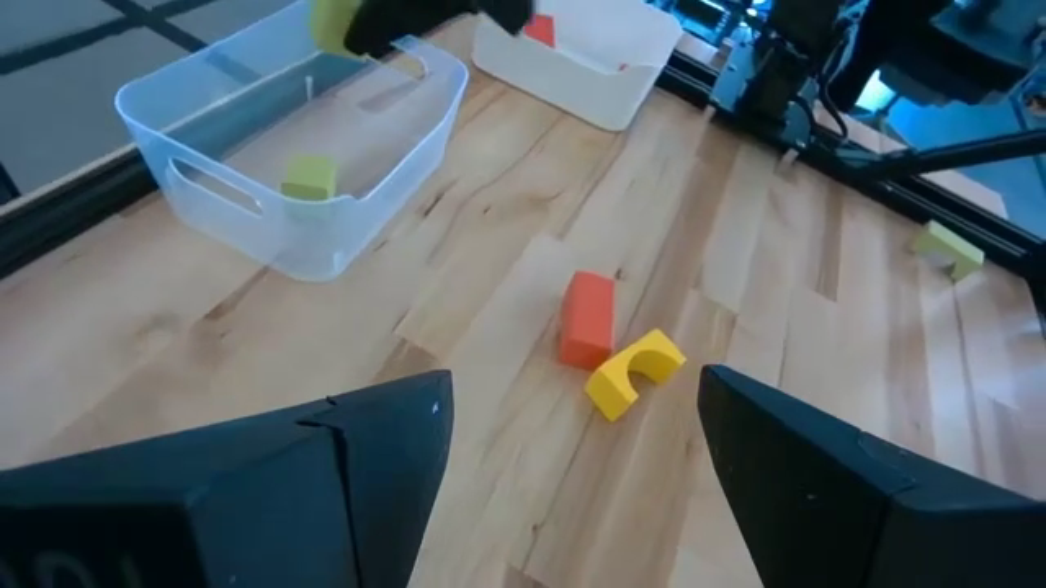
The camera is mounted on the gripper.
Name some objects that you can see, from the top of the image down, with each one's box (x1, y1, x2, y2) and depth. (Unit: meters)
1. white plastic bin: [116, 0, 467, 281]; 0.371 m
2. white plastic bin: [472, 0, 683, 131]; 0.603 m
3. red block: [559, 271, 615, 371]; 0.355 m
4. yellow arch block: [585, 330, 686, 421]; 0.355 m

